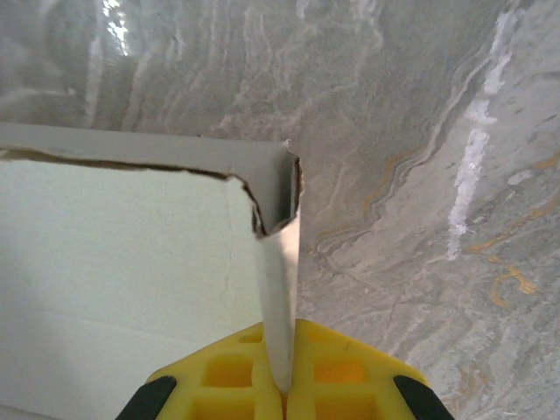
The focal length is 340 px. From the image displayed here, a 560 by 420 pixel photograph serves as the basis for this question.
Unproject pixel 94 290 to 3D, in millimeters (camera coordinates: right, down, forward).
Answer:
(-79, 34, 144)

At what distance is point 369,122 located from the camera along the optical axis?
0.092m

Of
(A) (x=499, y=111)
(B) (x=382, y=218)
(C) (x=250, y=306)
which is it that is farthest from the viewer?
(C) (x=250, y=306)

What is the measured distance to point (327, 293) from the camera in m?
0.126

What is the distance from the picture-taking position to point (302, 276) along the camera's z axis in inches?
4.85

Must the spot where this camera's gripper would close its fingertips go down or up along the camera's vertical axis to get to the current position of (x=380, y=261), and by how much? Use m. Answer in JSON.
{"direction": "up", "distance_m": 0.018}

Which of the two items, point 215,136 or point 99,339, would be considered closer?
point 215,136

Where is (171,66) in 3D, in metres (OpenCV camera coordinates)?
(-0.029, -0.038, 0.091)

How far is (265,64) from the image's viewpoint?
0.287 ft

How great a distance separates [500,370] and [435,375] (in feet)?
0.081

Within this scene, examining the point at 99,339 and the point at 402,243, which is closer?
the point at 402,243

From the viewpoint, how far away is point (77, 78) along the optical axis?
0.314ft

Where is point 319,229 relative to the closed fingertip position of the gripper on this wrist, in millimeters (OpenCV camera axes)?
(12, -29, 18)

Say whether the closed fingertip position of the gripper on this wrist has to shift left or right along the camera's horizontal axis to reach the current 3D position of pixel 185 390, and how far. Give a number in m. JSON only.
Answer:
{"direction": "left", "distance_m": 0.018}

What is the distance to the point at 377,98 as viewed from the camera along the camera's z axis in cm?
8.8

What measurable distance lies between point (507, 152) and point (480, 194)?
0.013 metres

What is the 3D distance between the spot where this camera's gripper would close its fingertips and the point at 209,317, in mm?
57

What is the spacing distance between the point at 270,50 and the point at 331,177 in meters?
0.039

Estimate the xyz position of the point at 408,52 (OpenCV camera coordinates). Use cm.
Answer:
(3.1, -3.8, 8.2)

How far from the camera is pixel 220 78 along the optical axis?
3.57 inches

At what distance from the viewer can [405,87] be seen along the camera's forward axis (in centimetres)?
8.6

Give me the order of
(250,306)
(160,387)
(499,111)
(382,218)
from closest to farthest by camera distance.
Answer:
(160,387) → (499,111) → (382,218) → (250,306)

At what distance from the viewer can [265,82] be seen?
90mm

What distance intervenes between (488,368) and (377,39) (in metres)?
0.133

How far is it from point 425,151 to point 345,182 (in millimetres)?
24

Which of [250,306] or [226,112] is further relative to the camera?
[250,306]

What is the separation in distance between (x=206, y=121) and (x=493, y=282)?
10.6cm
